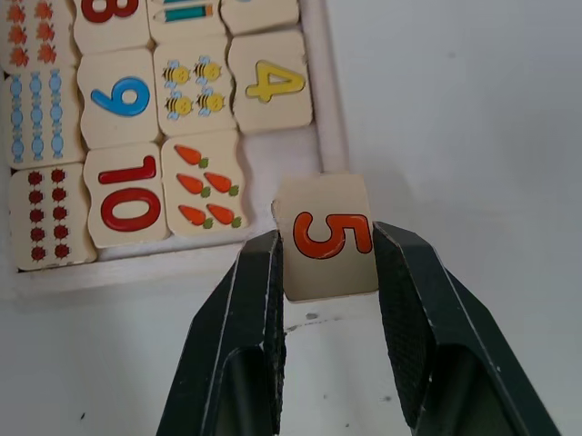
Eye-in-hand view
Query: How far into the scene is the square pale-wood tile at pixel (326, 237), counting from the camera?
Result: 3.8 inches.
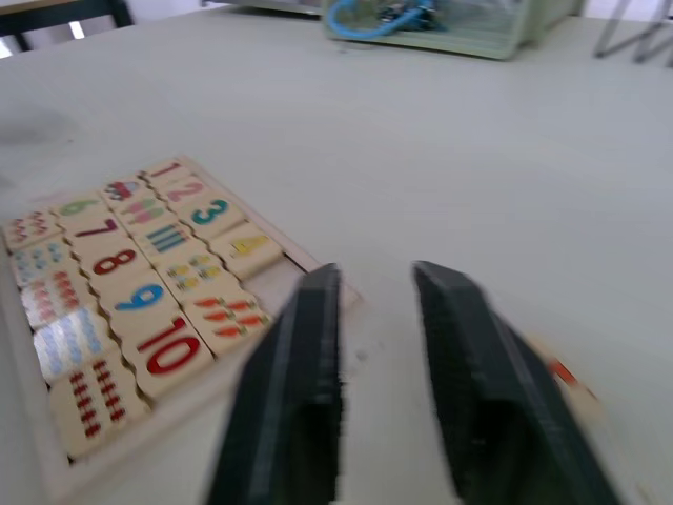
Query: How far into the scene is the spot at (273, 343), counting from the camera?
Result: 2.8 inches.
